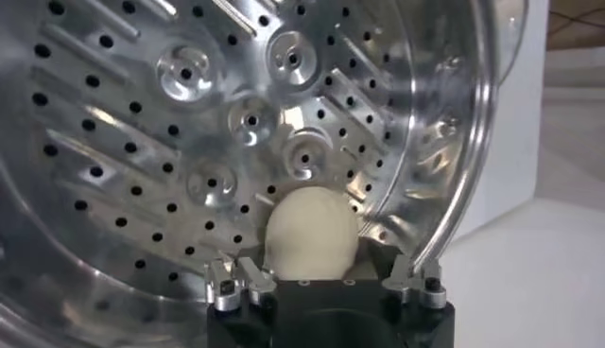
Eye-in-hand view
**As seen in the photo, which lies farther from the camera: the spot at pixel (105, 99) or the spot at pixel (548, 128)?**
The spot at pixel (548, 128)

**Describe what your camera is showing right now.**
A pale, rounded bun-like object sits at the tips of a black gripper with metal fingers, over a shiny metal steamer-like pan full of holes.

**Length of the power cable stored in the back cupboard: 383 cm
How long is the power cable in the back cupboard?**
383 cm

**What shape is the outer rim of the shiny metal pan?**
Round and curved

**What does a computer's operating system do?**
It manages the computer's hardware and lets other programs run on it.

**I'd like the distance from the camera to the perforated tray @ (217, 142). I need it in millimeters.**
213 millimetres

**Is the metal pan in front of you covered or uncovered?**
Uncovered

